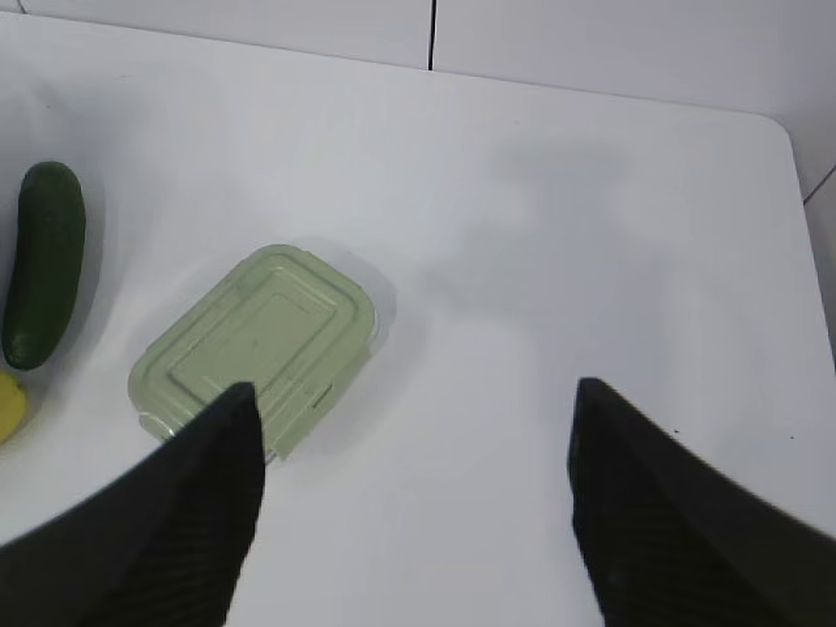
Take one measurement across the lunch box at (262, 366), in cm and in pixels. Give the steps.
Physical span: about 10.6 cm
Endpoints: (195, 304), (320, 420)
Span in pixels = sqrt((320 - 195)^2 + (420 - 304)^2) = 171 px
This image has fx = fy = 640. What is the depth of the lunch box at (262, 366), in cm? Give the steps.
Distance = focal length * physical span / span in pixels = 640 * 10.6 / 171 = 39.7 cm
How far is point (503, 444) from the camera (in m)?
0.416
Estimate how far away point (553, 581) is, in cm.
37.6
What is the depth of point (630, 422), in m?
0.100
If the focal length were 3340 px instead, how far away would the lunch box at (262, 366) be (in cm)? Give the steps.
Distance = focal length * physical span / span in pixels = 3340 * 10.6 / 171 = 207.0 cm
